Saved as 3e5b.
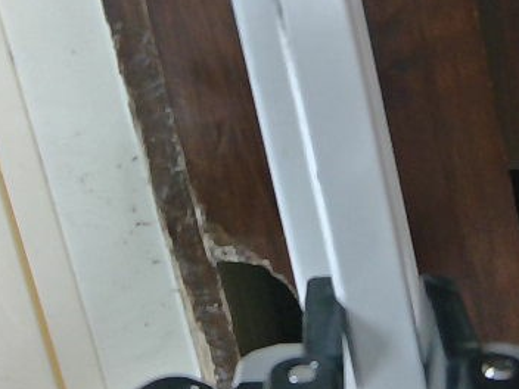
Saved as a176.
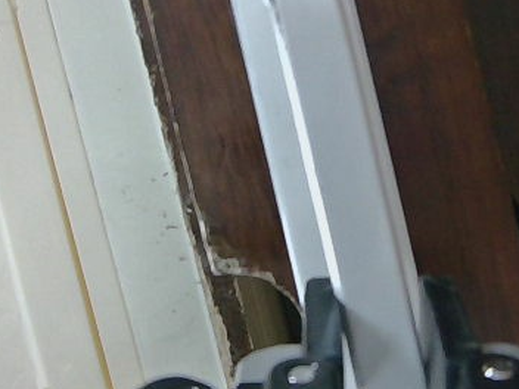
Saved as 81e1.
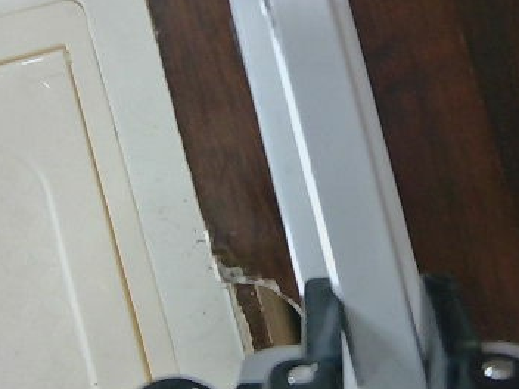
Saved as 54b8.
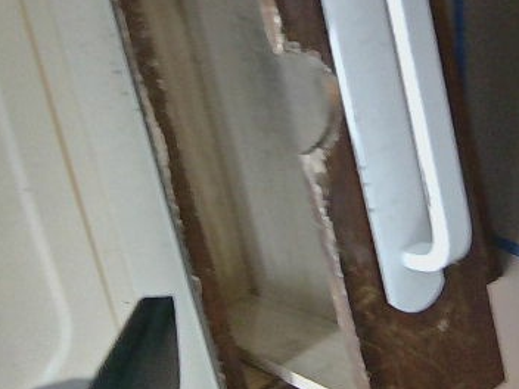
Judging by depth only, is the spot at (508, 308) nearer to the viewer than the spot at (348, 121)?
No
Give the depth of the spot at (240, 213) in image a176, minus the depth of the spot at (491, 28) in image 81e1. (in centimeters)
-9.7
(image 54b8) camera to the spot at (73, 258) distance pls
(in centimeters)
38.1
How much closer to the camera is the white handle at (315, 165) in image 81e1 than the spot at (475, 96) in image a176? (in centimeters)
2.8
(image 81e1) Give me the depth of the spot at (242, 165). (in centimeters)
18.4
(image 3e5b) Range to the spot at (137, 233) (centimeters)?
20.1
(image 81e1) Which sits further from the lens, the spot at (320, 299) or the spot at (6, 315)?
spot at (6, 315)
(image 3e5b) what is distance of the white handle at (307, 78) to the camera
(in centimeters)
14.2
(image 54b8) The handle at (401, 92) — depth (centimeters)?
25.4
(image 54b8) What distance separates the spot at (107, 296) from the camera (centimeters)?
38.8
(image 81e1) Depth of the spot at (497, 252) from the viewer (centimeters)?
18.3
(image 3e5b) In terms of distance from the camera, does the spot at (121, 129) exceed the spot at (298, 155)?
Yes
